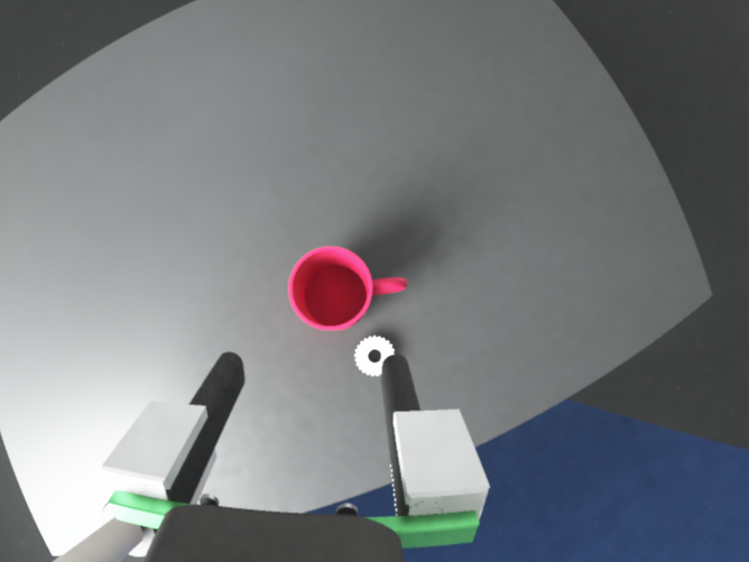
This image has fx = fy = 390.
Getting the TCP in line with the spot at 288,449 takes 5.2 cm left and 21.1 cm down.
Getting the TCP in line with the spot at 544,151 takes 26.8 cm right and 12.2 cm up.
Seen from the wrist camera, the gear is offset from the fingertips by 3.5 cm right.
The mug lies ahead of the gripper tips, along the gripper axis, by 25.8 cm.
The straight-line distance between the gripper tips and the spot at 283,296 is 27.1 cm.
